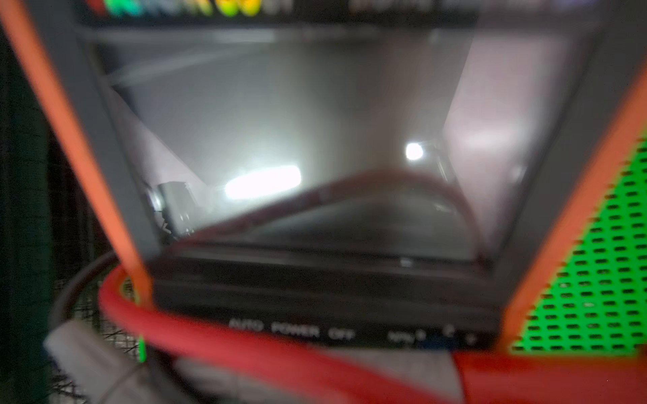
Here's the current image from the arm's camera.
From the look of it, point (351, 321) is 73 mm from the camera.
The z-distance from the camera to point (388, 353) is 67 mm.
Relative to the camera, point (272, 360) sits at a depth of 60 mm.
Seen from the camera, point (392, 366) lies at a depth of 63 mm.
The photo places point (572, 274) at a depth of 161 mm.
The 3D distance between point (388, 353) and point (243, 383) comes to 41 mm.
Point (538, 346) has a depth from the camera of 165 mm.
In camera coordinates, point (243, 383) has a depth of 61 mm.
